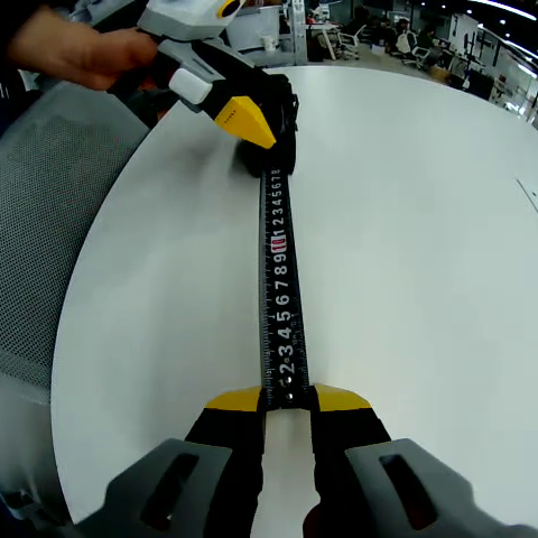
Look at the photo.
Grasp planning: width of the tape measure at x=286, y=380?
[A] 2.3 centimeters
[B] 5.0 centimeters
A
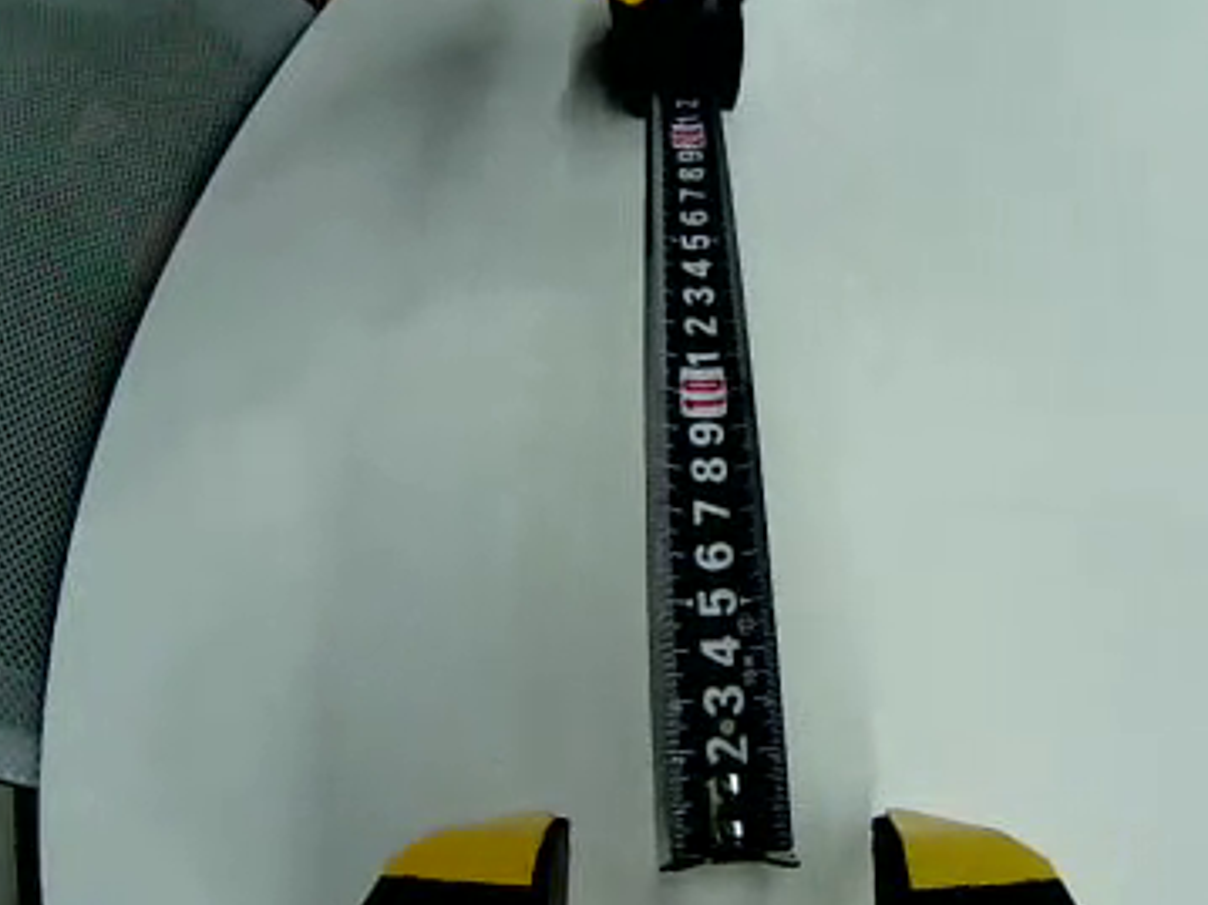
Grasp planning: width of the black tape measure at x=715, y=620?
[A] 5.0 centimeters
[B] 2.4 centimeters
B
